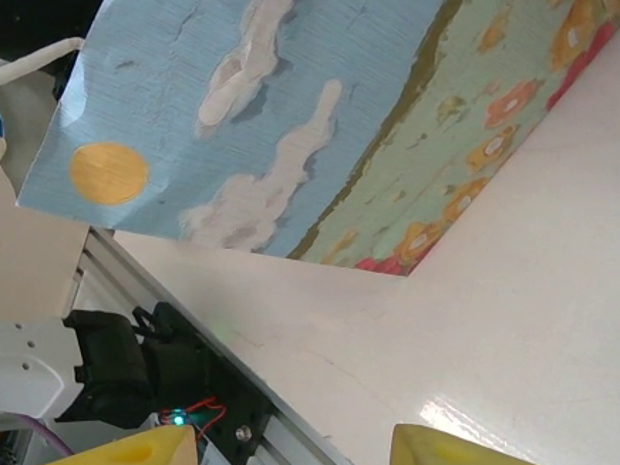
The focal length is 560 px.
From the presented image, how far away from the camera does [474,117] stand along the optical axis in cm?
30.0

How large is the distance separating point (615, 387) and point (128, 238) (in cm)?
54.3

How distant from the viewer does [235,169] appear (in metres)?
0.236

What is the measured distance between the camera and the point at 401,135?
0.277 metres

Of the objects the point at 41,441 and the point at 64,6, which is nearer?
the point at 64,6

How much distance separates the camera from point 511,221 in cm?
35.5

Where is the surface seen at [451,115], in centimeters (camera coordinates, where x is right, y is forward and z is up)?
(7.1, 28.8, 5.9)

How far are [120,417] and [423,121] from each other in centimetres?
33.4

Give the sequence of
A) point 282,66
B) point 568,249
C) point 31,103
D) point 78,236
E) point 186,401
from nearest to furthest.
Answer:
point 282,66 → point 31,103 → point 568,249 → point 186,401 → point 78,236

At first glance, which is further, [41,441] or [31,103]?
[41,441]

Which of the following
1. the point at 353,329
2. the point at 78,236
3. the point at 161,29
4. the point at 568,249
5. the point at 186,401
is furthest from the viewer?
the point at 78,236

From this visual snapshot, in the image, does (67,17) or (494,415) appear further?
(494,415)

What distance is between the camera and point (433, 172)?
12.59 inches

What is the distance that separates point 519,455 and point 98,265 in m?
0.564

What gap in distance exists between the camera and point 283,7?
0.193 m

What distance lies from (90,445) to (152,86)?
0.601 metres

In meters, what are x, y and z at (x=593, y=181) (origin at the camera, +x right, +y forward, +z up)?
(0.162, 0.327, 0.029)

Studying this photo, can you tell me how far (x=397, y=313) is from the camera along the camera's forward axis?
402mm

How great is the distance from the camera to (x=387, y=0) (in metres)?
0.212

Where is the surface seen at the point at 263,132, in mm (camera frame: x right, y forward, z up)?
(-19, 228, 40)

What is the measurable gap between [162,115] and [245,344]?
0.339 m

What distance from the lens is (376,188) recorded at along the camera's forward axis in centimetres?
29.9

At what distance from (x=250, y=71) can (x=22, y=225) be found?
58.7cm
